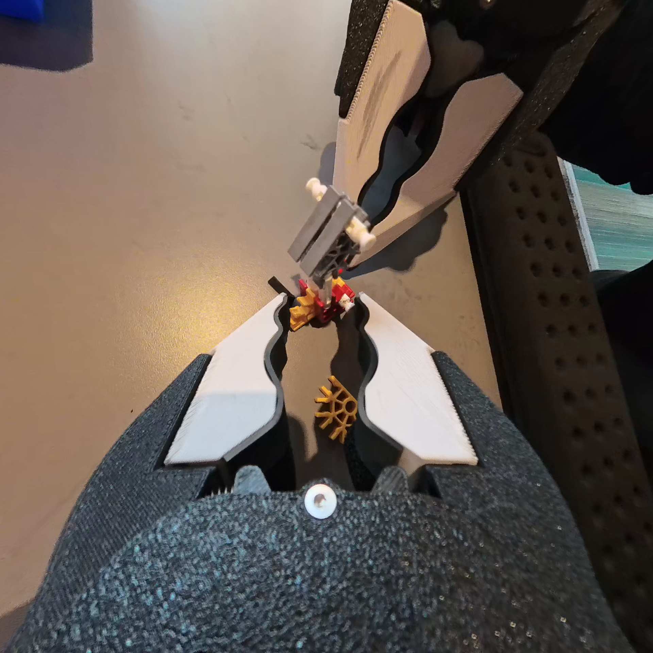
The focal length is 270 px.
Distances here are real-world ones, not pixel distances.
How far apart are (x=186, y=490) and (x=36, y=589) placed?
0.377ft

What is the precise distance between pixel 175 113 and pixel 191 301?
11.1 centimetres

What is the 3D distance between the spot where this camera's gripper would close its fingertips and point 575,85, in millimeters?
264

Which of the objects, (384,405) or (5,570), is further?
(5,570)

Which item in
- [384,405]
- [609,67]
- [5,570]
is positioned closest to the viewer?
[384,405]

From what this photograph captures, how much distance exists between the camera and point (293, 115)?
180mm

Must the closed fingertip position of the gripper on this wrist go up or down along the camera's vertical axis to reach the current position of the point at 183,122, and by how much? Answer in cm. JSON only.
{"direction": "up", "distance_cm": 10.1}

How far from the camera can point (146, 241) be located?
0.456 feet

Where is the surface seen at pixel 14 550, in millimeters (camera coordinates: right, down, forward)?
(-118, 85, 104)

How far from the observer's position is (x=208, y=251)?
147mm

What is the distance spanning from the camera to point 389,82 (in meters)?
0.114

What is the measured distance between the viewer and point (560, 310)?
188 millimetres

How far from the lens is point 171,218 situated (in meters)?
0.145

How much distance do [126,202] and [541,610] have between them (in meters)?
0.196

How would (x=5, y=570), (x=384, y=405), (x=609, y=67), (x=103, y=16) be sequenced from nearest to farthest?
(x=384, y=405) < (x=5, y=570) < (x=103, y=16) < (x=609, y=67)

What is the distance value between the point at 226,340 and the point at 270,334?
16mm

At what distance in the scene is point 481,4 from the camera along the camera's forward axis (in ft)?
0.325

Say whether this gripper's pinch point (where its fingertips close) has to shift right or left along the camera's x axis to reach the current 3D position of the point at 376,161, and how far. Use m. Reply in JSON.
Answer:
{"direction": "right", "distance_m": 0.023}

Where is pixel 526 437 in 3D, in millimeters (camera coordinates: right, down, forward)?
(126, 70, 172)

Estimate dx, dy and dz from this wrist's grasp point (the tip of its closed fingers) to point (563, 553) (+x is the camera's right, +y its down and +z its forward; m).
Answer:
(0.041, 0.055, -0.104)

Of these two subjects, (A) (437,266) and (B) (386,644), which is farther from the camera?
(A) (437,266)

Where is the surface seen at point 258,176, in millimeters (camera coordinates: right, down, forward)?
(-41, -90, 164)

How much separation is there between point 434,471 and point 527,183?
23.8cm

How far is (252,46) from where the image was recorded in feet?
0.593

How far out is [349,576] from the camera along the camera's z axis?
0.139 ft

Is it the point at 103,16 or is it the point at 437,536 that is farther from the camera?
the point at 103,16

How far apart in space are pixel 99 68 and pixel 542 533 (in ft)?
0.852
